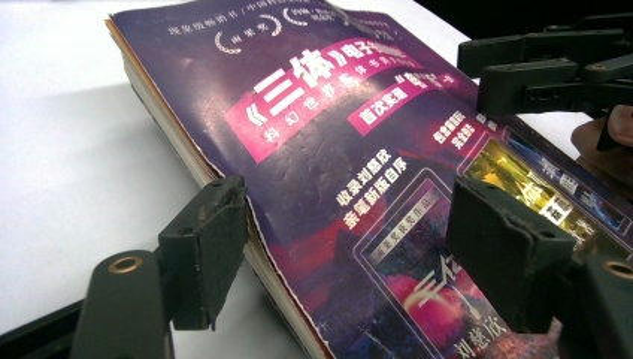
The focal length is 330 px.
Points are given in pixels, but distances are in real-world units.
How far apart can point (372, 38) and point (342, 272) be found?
13.2cm

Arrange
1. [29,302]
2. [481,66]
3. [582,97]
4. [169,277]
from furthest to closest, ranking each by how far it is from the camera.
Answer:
[481,66]
[582,97]
[29,302]
[169,277]

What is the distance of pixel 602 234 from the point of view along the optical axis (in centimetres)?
14.1

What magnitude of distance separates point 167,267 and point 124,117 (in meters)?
0.119

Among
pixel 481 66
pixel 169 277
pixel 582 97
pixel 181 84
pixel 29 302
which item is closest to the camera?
pixel 169 277

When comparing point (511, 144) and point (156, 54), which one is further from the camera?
point (511, 144)

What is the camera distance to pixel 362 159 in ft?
0.421

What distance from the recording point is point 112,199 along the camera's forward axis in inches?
5.01

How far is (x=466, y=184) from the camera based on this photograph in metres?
0.089

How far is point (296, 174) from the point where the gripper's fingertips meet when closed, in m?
0.021

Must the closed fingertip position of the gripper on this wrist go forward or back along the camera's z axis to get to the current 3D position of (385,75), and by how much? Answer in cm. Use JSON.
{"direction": "forward", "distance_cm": 4.0}

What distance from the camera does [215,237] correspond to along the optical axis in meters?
0.073

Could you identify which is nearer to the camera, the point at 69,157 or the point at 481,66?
the point at 69,157

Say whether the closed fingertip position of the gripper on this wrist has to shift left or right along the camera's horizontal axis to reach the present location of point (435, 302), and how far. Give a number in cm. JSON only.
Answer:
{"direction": "right", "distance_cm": 3.0}

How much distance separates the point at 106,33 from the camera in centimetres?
18.9

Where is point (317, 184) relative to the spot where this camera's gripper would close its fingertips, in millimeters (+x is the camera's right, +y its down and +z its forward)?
(-10, -6, 6)

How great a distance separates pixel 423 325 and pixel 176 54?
0.142 meters

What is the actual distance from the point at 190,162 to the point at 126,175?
3.3cm

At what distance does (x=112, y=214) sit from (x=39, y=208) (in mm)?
23

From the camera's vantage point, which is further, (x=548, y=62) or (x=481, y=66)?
(x=481, y=66)

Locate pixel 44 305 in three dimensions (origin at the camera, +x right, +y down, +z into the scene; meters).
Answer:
(-0.084, 0.039, 0.099)

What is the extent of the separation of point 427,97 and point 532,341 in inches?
4.18

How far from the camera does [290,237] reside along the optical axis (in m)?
0.109

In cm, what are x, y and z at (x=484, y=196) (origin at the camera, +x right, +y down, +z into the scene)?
(4.2, 0.4, 8.2)

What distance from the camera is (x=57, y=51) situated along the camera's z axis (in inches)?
6.61

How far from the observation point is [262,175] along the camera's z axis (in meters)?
0.118

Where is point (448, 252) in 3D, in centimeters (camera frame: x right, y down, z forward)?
(4.2, 2.3, 10.3)
